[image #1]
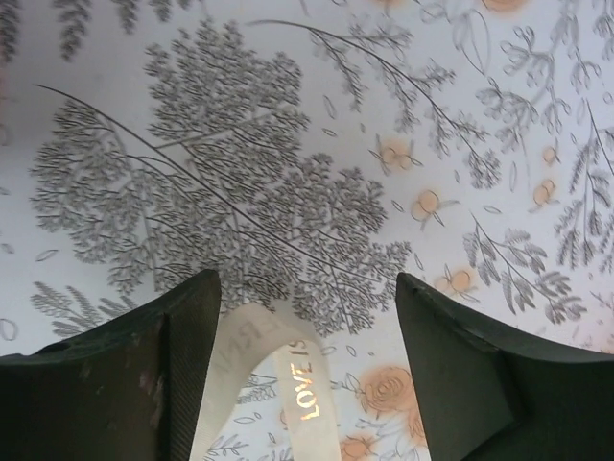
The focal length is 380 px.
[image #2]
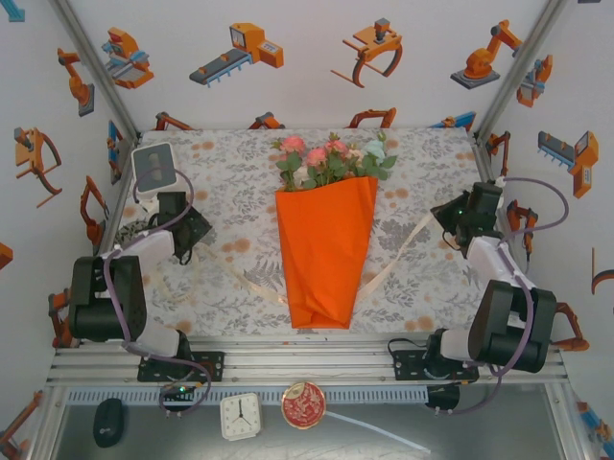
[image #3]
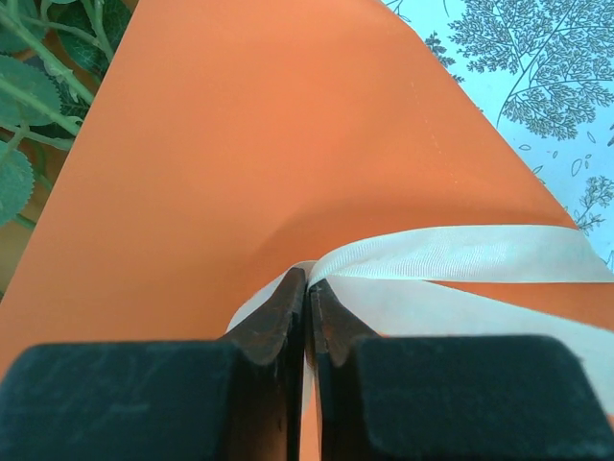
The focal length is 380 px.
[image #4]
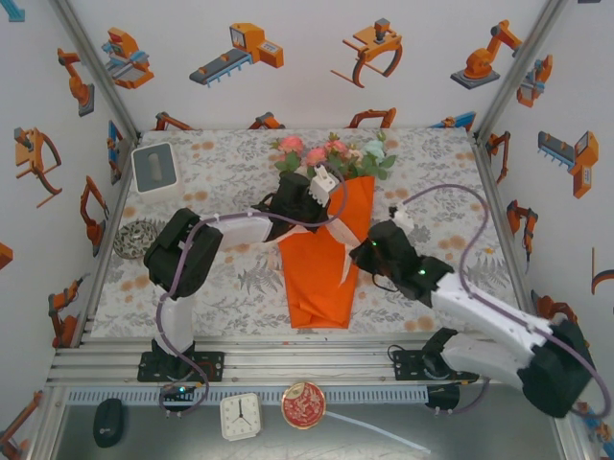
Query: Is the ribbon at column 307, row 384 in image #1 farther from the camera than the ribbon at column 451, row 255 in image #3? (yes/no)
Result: yes
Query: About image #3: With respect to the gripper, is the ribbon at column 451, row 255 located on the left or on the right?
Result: right
